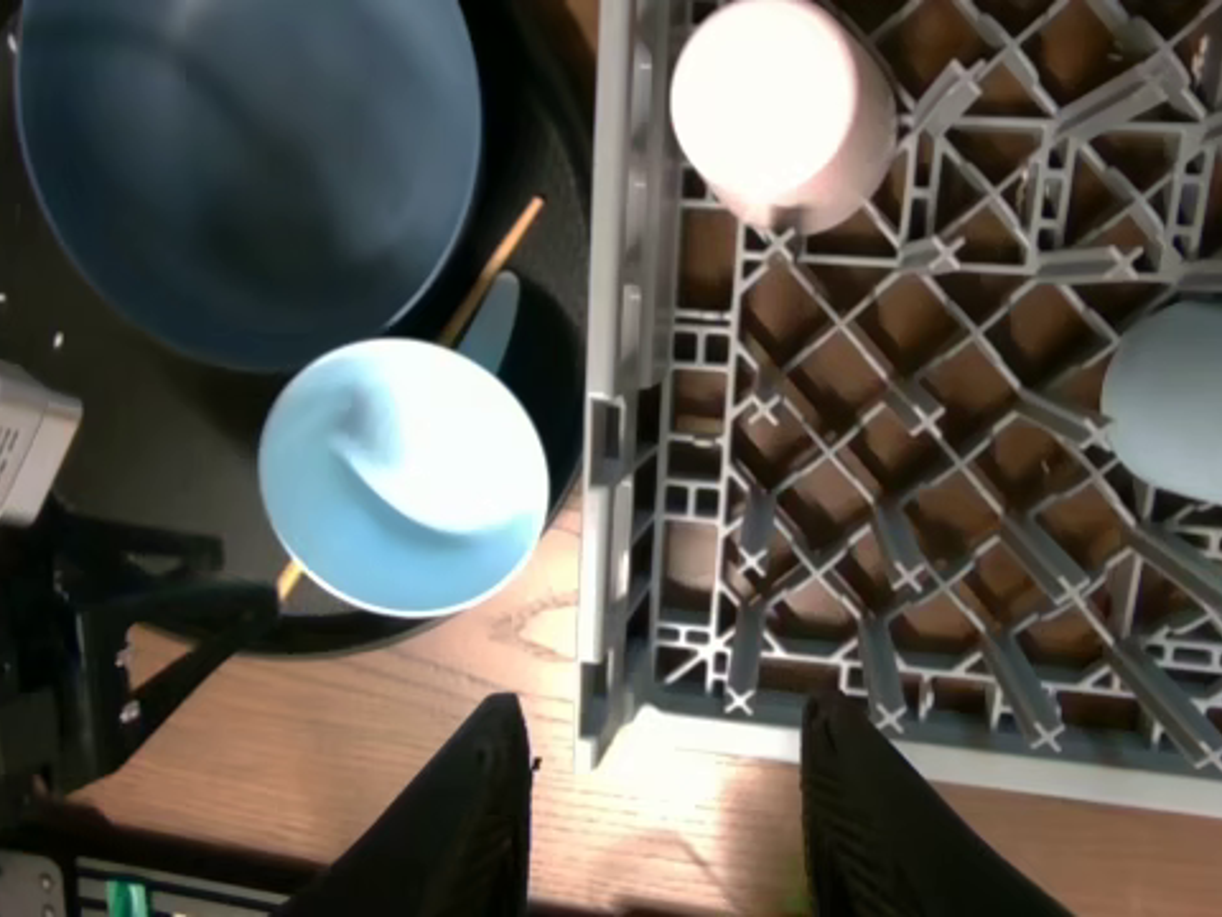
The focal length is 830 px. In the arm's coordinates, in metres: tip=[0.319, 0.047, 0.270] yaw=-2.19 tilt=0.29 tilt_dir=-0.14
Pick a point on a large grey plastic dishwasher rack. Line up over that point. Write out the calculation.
Large grey plastic dishwasher rack: at (943, 500)
Going straight down, the gripper lands at: (757, 429)
Gap right in the image ≈ 0.081 m
Gap up in the image ≈ -0.029 m
Image right, in the arm's axes = (cos(yaw), sin(yaw)) = (cos(-2.19), sin(-2.19)) = (-0.580, -0.814)
Image up, in the arm's axes = (-sin(yaw), cos(yaw)) = (0.814, -0.580)
Move = gap right * image right + gap up * image up = 0.081 * (-0.580, -0.814) + (-0.029) * (0.814, -0.580) = (-0.071, -0.049) m
Goal = tip + move = (0.319, 0.047) + (-0.071, -0.049) = (0.248, -0.002) m
Distance to move = sqrt((-0.071)^2 + (-0.049)^2) = 0.086 m
Lined up already (within 0.02 m)? 0.086 >= 0.02, so no
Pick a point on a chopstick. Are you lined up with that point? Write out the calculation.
Chopstick: at (462, 317)
Going straight down, the gripper lands at: (757, 429)
Gap right in the image ≈ -0.134 m
Gap up in the image ≈ 0.048 m
Image right, in the arm's axes = (cos(yaw), sin(yaw)) = (cos(-2.19), sin(-2.19)) = (-0.580, -0.814)
Image up, in the arm's axes = (-sin(yaw), cos(yaw)) = (0.814, -0.580)
Move = gap right * image right + gap up * image up = -0.134 * (-0.580, -0.814) + 0.048 * (0.814, -0.580) = (0.117, 0.081) m
Goal = tip + move = (0.319, 0.047) + (0.117, 0.081) = (0.436, 0.128) m
Distance to move = sqrt(0.117^2 + 0.081^2) = 0.142 m
Lined up (within 0.02 m)? 0.142 >= 0.02, so no
